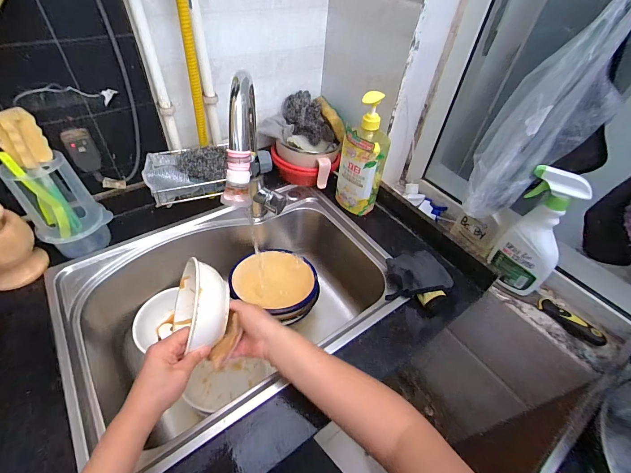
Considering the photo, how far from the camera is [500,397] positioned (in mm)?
711

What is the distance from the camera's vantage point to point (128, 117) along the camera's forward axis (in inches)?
23.00

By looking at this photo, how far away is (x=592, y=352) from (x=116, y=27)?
978 mm

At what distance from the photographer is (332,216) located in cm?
72.8

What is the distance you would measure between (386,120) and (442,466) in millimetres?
598

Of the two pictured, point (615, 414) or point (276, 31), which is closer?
point (615, 414)

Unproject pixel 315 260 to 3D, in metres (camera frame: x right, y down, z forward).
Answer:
(-0.001, 0.062, 0.808)

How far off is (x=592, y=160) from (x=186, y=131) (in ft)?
2.438

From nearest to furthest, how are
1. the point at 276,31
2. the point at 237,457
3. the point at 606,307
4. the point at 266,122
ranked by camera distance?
the point at 237,457
the point at 606,307
the point at 276,31
the point at 266,122

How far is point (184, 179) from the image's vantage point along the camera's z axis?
52.7cm

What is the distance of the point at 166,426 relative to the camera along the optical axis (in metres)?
0.553

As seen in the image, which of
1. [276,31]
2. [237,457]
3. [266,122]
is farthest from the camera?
[266,122]

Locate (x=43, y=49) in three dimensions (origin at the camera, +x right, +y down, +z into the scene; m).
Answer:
(-0.415, -0.285, 0.468)

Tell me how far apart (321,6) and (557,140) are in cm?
54.7

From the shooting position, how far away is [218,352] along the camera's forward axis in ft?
1.498

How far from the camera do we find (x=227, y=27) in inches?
23.42

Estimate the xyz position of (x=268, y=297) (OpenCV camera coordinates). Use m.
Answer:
(-0.101, 0.131, 0.658)

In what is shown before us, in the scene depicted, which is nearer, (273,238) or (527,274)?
(527,274)

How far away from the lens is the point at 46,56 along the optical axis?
474mm

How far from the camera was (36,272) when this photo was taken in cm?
56.2

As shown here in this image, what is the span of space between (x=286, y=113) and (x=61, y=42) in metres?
0.430

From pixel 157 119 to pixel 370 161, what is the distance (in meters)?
0.436

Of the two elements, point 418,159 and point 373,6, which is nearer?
point 373,6
